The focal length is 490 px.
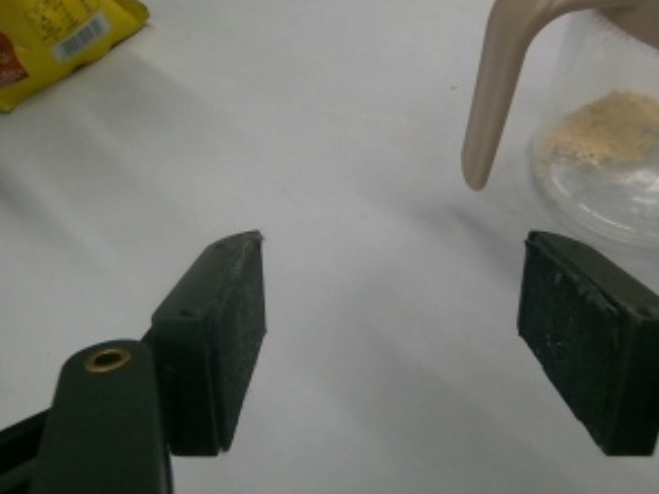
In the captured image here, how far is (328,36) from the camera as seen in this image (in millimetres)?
263

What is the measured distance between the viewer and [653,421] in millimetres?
70

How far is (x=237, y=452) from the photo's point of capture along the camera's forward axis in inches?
5.86

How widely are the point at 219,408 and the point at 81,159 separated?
20.5cm

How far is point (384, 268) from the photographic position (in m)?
0.176

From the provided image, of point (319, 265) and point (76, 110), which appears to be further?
point (76, 110)

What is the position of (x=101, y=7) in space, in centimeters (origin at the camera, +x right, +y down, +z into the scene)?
(-11.9, -12.6, 25.8)

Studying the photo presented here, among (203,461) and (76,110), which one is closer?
(203,461)

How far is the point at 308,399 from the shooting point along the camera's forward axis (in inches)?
6.06

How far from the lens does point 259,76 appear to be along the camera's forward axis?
0.826 feet

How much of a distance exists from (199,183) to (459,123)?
4.64 inches

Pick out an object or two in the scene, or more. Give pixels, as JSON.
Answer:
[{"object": "little powder", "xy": [631, 132]}]

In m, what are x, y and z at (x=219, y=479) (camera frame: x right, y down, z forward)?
(-0.032, 0.069, 0.145)

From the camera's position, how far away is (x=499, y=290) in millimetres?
164

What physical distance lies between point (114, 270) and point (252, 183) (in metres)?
0.065

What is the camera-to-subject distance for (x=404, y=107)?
8.76 inches

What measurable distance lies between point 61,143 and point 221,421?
22.3cm
